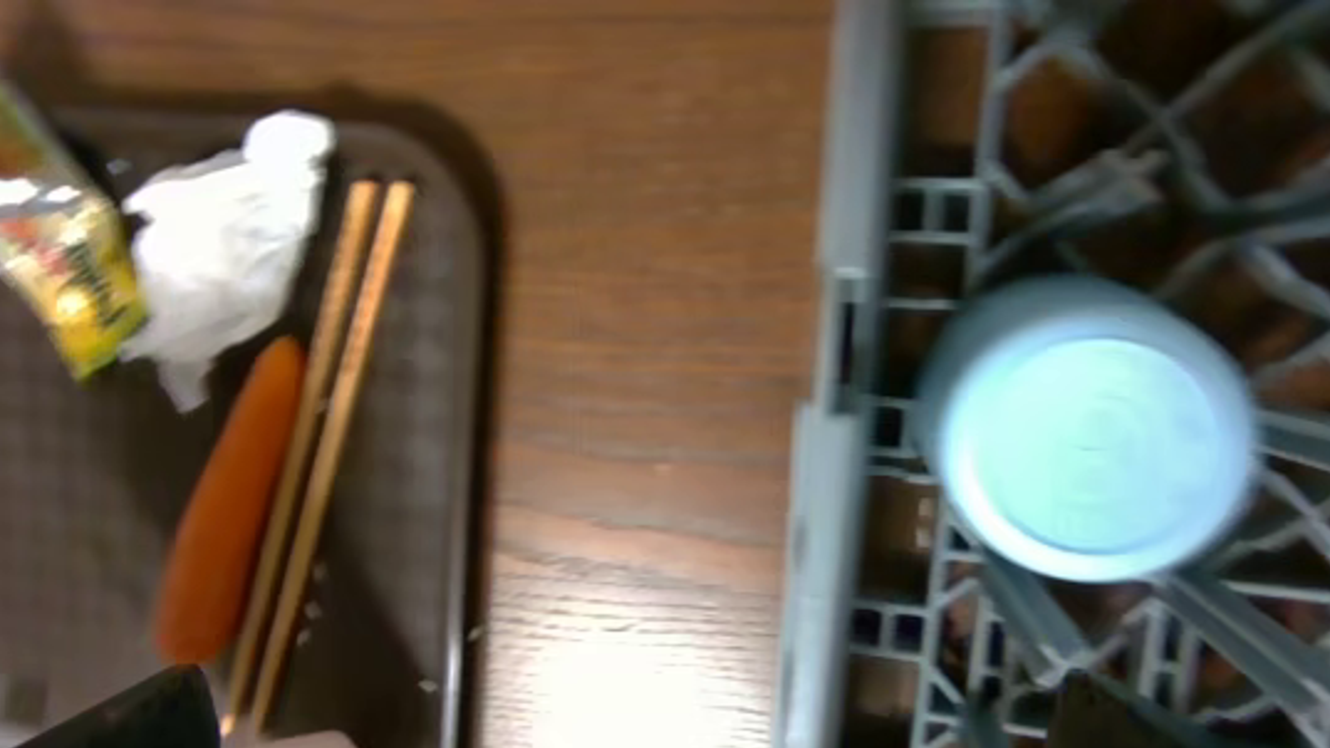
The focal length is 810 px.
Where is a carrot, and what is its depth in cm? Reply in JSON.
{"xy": [201, 593], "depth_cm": 31.1}
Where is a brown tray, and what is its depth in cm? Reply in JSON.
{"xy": [26, 469], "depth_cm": 35.1}
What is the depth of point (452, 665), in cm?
31.5
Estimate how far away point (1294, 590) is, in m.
0.231
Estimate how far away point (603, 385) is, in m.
0.289
